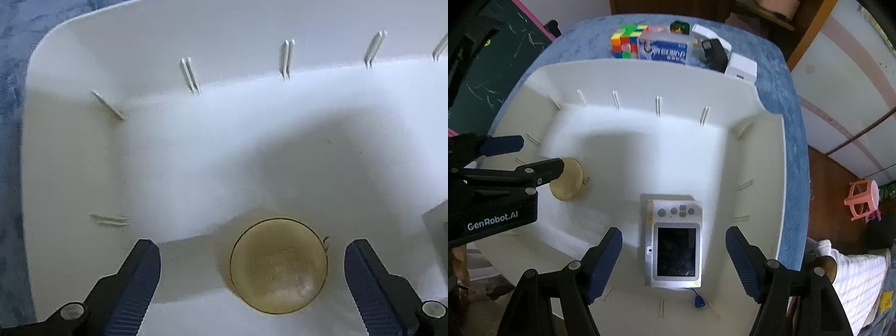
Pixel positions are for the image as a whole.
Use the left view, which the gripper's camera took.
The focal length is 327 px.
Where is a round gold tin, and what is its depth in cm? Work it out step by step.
Position in the image: (279, 265)
Endpoints: (251, 307), (306, 224)
Apparent size = sqrt((306 - 251)^2 + (307 - 224)^2) = 100 px
Actual size: about 5.2 cm
Distance from the camera = focal length * actual size / apparent size = 327 * 5.2 / 100 = 17.0 cm
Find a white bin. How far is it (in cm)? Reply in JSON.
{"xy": [196, 19], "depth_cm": 14.1}
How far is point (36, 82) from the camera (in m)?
0.12
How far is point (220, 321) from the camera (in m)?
0.17
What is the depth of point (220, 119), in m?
0.20
